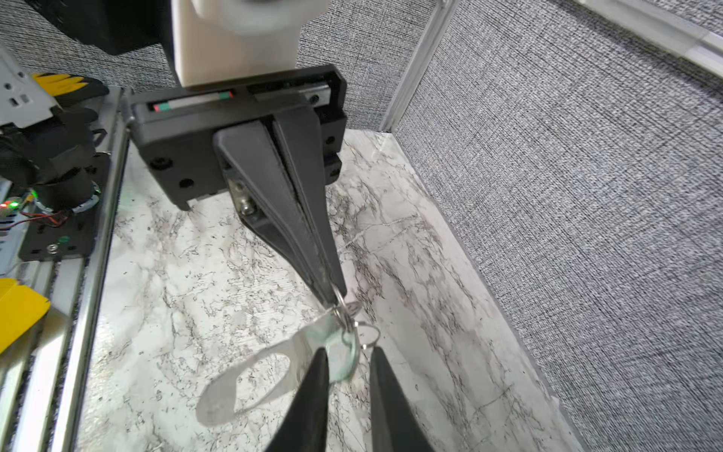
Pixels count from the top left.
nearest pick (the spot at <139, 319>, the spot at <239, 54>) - the spot at <239, 54>
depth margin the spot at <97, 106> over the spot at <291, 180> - 16.3 inches
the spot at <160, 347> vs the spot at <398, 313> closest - the spot at <160, 347>
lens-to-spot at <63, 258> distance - 13.9 inches
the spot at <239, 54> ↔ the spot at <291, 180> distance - 2.2 inches
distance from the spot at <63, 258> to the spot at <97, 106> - 13.6 inches
